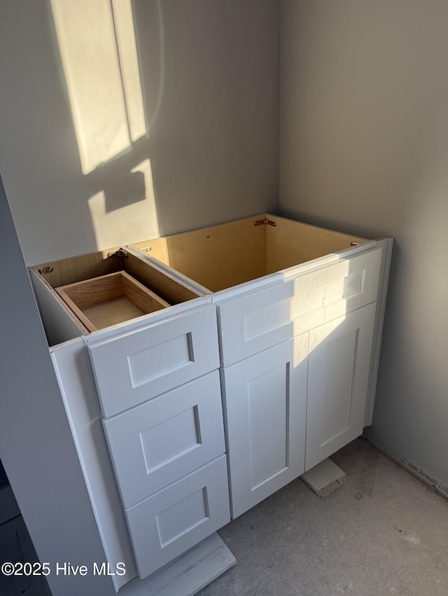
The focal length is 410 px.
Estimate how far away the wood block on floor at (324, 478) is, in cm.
161.7
